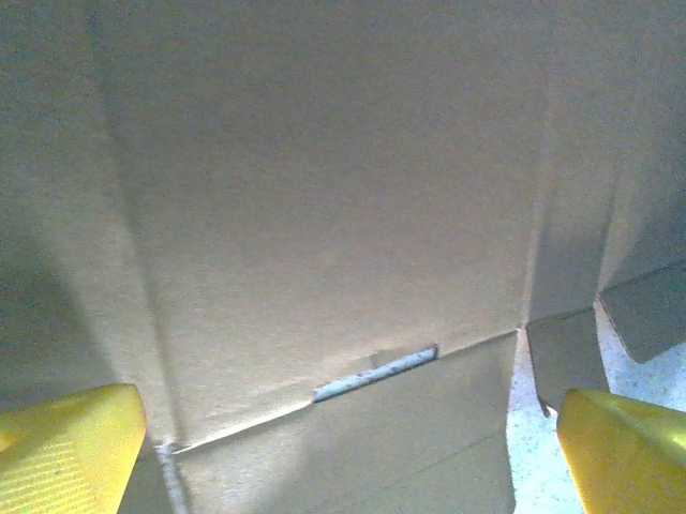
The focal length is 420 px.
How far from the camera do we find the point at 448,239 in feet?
0.535

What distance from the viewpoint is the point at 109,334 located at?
116 millimetres

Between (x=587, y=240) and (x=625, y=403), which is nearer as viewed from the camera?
(x=625, y=403)

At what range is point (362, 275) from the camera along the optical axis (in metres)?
0.149

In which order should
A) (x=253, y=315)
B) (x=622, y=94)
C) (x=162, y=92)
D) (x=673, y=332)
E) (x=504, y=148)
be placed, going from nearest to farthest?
1. (x=162, y=92)
2. (x=253, y=315)
3. (x=504, y=148)
4. (x=622, y=94)
5. (x=673, y=332)

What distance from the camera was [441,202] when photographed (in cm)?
15.6

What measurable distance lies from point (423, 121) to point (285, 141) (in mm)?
50

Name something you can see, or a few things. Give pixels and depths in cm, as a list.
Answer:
- panel (321,213): 13.5 cm

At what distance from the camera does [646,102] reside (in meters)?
0.195

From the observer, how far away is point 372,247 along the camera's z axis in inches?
5.81

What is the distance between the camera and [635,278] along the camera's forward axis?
238mm

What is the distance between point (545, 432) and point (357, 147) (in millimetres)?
209

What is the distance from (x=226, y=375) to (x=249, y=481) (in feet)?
0.158

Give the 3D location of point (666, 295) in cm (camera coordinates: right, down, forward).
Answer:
(20.5, 2.4, 26.2)

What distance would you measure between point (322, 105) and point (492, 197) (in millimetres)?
82

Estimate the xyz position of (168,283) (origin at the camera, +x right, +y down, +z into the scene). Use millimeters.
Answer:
(-50, 8, 119)

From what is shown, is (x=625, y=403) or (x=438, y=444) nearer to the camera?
(x=625, y=403)

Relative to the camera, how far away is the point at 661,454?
63mm
